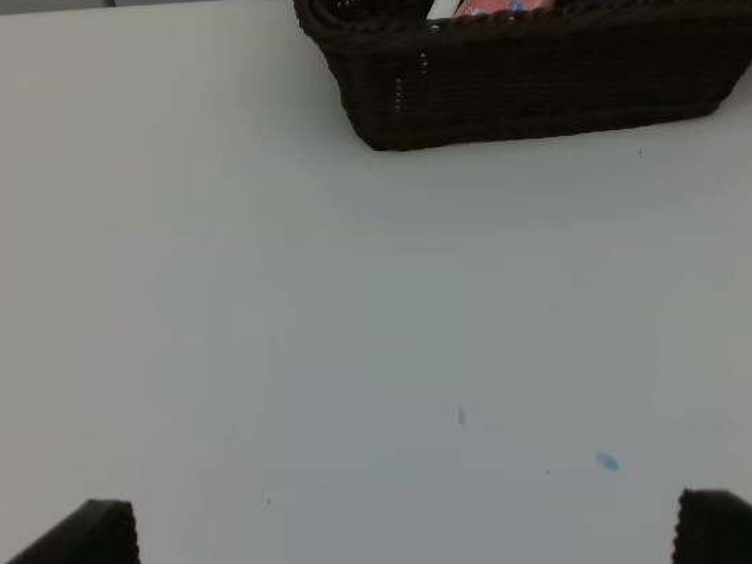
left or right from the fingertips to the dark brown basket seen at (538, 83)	right
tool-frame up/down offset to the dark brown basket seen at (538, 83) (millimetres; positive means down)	-7
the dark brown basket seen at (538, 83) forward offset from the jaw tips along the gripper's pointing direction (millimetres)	413
